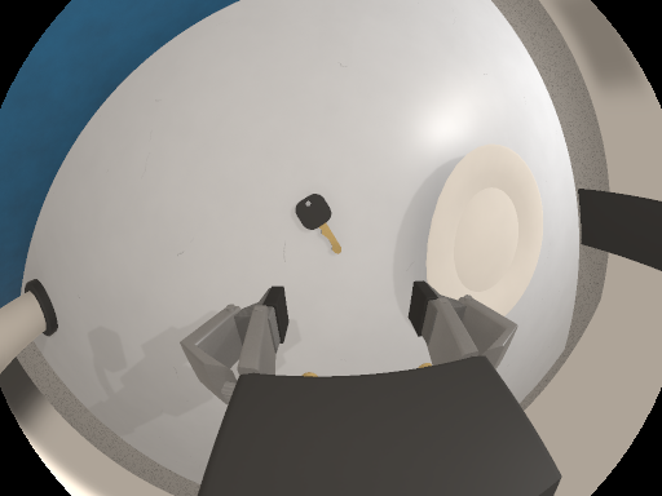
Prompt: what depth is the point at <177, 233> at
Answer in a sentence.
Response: Looking through the camera, the point at <177, 233> is about 15.4 centimetres away.

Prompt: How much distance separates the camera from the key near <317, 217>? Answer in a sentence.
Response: The depth at the key near <317, 217> is 16.8 centimetres.

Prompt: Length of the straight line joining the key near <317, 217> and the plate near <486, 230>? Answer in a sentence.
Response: Between the key near <317, 217> and the plate near <486, 230>, the distance is 18.1 centimetres.

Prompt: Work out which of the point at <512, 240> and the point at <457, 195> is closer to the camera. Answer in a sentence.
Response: Of the point at <512, 240> and the point at <457, 195>, the lower depth value goes to the point at <457, 195>.

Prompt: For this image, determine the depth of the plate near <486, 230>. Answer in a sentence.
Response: The range from the camera to the plate near <486, 230> is 20.0 centimetres.

